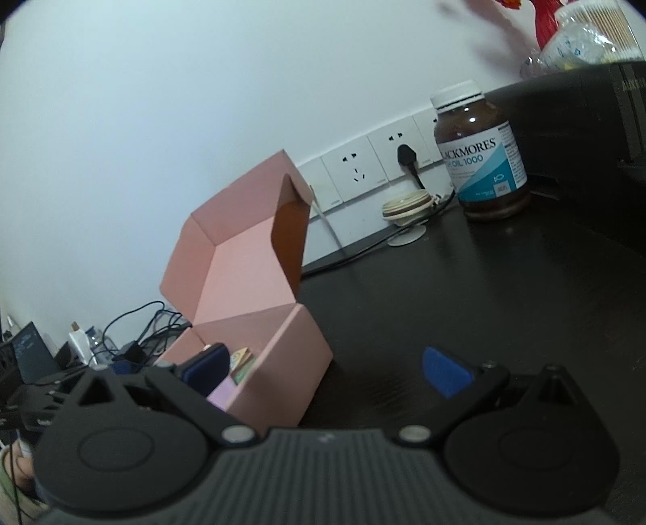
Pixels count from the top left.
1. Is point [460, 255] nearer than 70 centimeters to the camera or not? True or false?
true
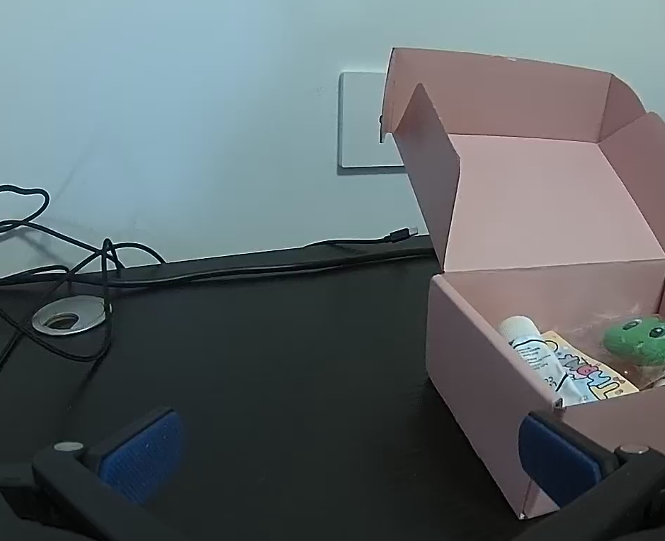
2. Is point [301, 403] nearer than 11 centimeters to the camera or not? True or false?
false
